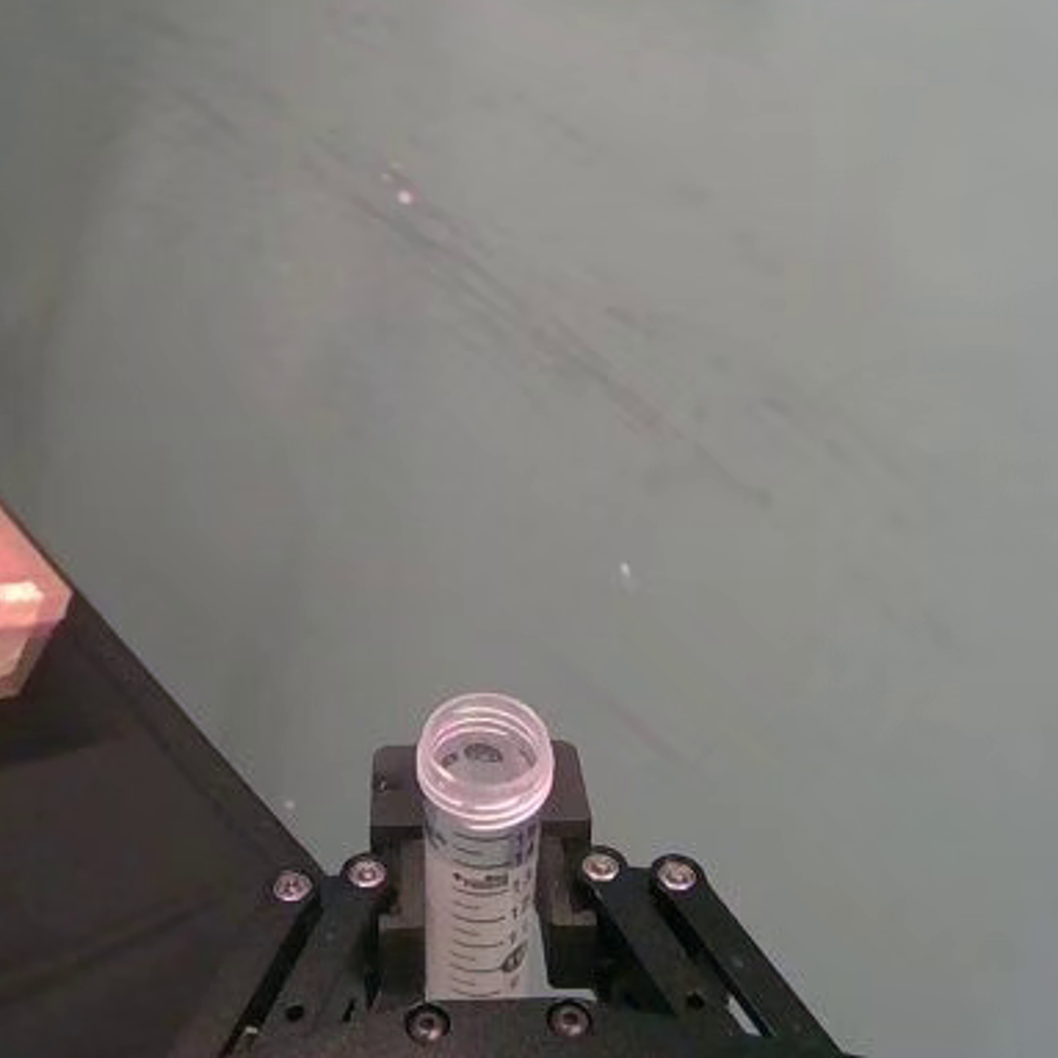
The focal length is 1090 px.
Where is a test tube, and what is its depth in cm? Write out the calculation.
Location: (482, 741)
Edge pixels: (426, 846), (537, 846)
Apparent size = 537 − 426 = 111 px
Physical size ≈ 1.4 cm
Distance from the camera = focal length × physical size ÷ apparent size = 1090 × 1.4 ÷ 111 = 13.7 cm
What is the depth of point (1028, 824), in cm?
60.8
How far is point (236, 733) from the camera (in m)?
0.935
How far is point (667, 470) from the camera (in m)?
0.732
